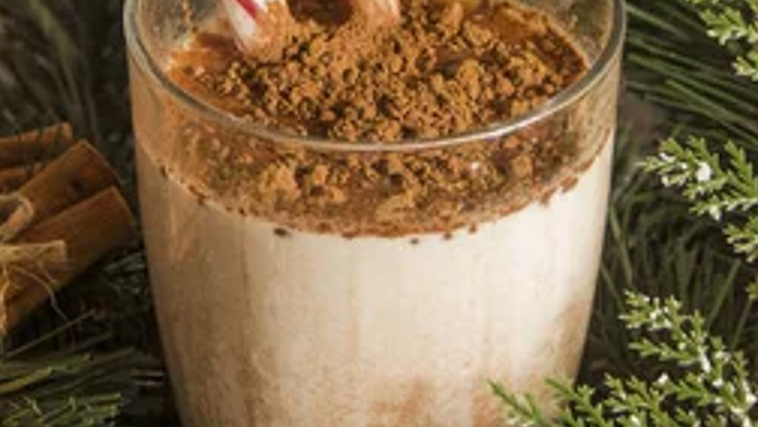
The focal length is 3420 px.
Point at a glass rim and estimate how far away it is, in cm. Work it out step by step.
Pixel: (383, 145)
Opposite edges: (130, 49), (624, 31)
Span in the image = √((624 - 130)² + (49 - 31)²) = 494 px
True span ≈ 8.0 cm
Distance from the camera = focal length · true span / span in the image = 3420 · 8.0 / 494 = 55.4 cm
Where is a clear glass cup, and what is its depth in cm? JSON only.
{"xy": [380, 293], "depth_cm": 56.2}
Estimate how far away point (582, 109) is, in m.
0.57
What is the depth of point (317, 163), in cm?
55.4
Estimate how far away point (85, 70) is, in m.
0.70
